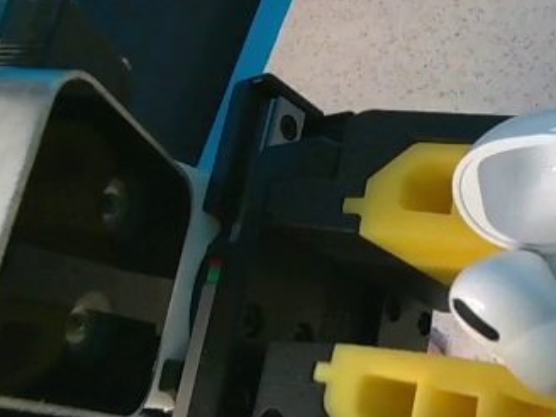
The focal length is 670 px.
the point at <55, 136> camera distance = 0.087 m
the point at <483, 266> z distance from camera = 0.097 m
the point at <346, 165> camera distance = 0.128 m
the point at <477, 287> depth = 0.095 m
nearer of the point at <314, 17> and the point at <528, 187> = the point at <528, 187>
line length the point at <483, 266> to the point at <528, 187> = 0.013 m
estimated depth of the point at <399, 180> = 0.120 m
